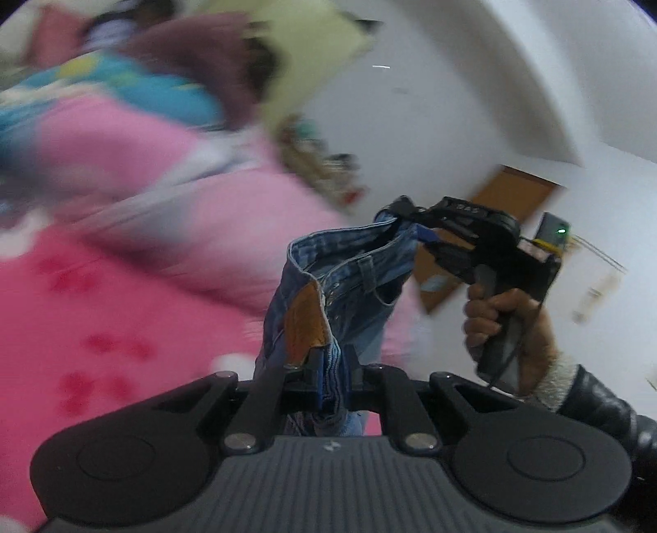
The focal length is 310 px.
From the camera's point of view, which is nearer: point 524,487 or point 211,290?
point 524,487
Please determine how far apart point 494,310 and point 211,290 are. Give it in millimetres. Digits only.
474
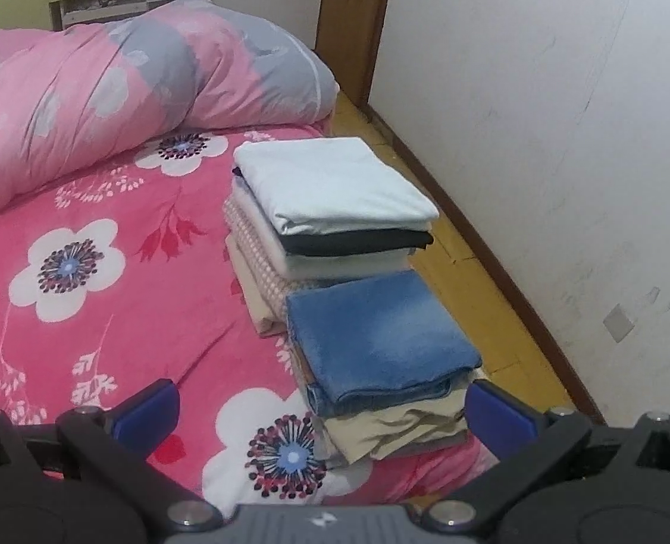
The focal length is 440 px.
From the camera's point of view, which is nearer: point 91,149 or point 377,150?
point 91,149
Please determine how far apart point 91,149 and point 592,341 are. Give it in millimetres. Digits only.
1448
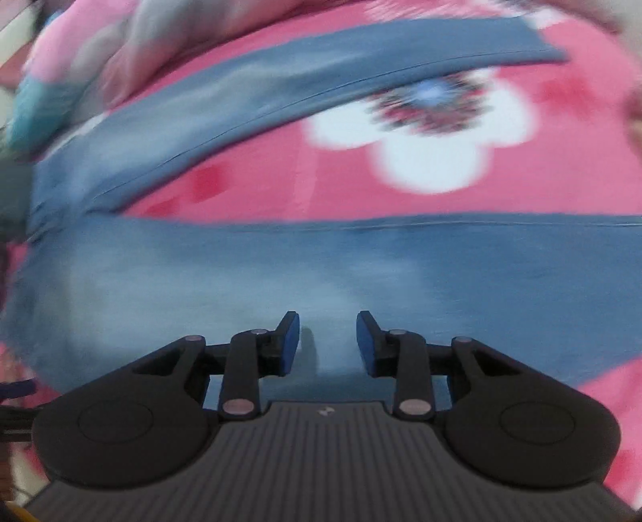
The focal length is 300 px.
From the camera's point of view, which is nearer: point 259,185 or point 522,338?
point 522,338
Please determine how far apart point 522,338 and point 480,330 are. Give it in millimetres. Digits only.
33
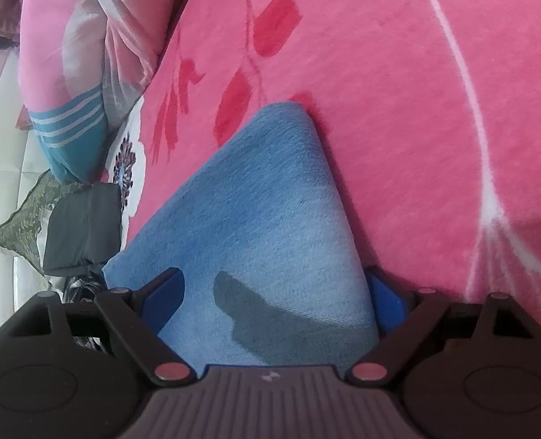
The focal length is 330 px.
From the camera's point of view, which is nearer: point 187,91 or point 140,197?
point 187,91
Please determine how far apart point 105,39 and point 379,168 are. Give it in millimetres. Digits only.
399
